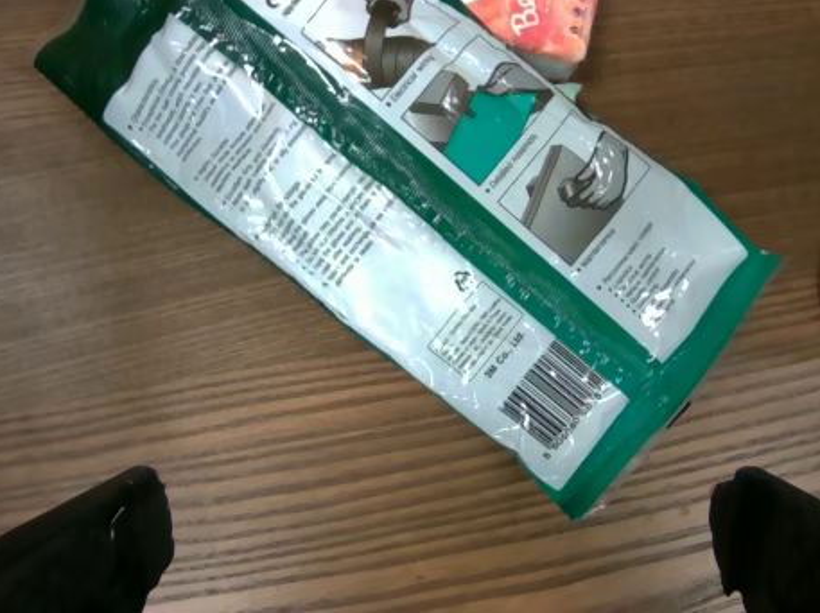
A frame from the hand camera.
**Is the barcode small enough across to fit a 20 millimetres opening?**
no

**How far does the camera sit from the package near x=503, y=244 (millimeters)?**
around 222 millimetres

